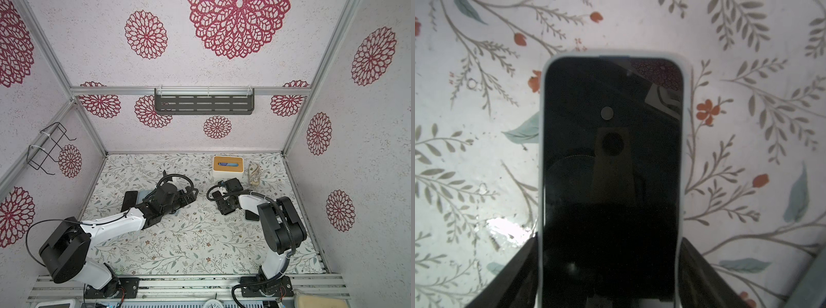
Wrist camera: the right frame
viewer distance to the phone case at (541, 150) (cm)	9.1
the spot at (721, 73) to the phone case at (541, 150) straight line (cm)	10.9
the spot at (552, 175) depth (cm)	9.0
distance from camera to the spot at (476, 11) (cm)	9.0
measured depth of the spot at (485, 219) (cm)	9.4
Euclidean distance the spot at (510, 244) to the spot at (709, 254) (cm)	11.5
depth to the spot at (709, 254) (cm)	10.5
